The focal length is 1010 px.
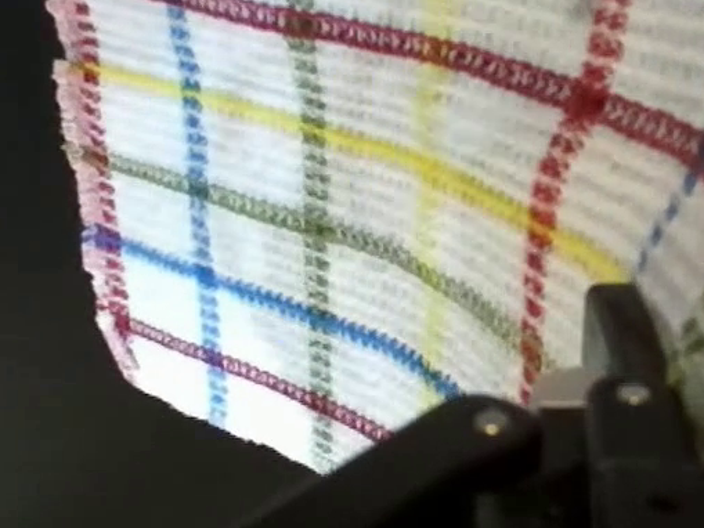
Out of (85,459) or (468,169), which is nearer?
(468,169)

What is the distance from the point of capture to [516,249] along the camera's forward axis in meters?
0.23

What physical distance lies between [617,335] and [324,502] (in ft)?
0.20

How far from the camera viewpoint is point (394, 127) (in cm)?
24.7

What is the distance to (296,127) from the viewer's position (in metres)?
0.27

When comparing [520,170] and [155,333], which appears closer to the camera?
[520,170]

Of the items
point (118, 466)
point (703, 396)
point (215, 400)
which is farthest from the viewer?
point (118, 466)

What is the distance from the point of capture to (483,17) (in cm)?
22.0

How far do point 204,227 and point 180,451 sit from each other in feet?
0.32

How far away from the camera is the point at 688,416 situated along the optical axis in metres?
0.13

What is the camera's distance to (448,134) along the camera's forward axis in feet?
0.78

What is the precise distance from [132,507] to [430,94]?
0.24 m

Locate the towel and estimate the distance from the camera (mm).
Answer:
(407, 14), 231 mm

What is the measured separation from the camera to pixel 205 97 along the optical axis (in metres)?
0.28

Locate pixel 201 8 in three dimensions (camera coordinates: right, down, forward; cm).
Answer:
(-3.8, -6.7, 27.1)

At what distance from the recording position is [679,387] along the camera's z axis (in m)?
0.14

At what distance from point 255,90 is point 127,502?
199 mm

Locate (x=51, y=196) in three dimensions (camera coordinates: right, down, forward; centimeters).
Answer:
(-9.9, -2.2, 35.2)
